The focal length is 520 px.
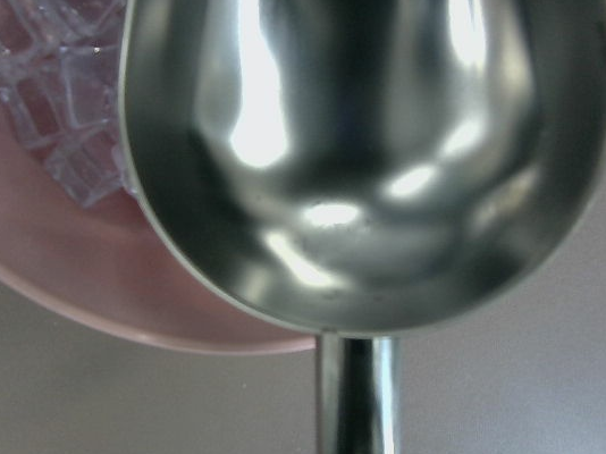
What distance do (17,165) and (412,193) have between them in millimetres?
126

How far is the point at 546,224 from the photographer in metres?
0.12

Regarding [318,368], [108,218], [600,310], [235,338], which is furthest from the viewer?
[600,310]

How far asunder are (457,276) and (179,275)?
88 millimetres

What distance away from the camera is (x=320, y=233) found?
0.422 feet

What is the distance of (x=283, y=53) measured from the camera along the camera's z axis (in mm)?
125

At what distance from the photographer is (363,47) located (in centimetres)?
12.4

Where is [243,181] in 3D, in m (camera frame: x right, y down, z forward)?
(-0.014, -0.011, 0.126)

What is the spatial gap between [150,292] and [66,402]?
131 millimetres

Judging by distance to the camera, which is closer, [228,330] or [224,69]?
[224,69]

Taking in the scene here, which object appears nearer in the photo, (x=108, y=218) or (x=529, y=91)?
(x=529, y=91)

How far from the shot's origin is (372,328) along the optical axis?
111 millimetres

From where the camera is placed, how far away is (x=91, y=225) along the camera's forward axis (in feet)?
0.57

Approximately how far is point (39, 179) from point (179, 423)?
0.15 meters

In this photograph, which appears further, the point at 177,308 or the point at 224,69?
the point at 177,308

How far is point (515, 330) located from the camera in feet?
0.89

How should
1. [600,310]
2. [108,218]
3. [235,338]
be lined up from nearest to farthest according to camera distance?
[235,338] → [108,218] → [600,310]

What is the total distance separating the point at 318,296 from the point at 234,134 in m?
0.04

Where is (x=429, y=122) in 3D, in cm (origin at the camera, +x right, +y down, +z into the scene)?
(3.1, -2.5, 12.6)

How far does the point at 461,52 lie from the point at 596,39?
29 mm

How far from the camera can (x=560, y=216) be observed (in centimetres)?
12.1

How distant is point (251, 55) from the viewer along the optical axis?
125 millimetres

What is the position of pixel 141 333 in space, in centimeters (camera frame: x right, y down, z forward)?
(-4.5, 2.9, 14.5)
